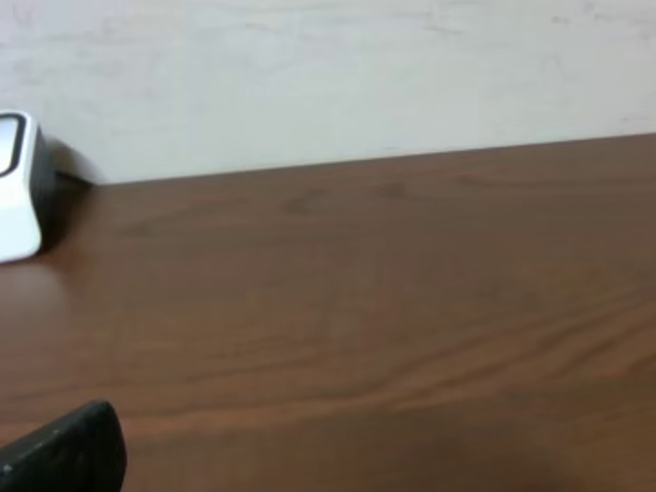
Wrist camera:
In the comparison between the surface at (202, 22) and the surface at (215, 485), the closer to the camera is the surface at (215, 485).
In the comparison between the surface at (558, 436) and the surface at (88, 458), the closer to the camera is the surface at (88, 458).
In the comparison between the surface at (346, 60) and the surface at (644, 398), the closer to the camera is the surface at (644, 398).
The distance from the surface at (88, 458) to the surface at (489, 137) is 56.9 centimetres.
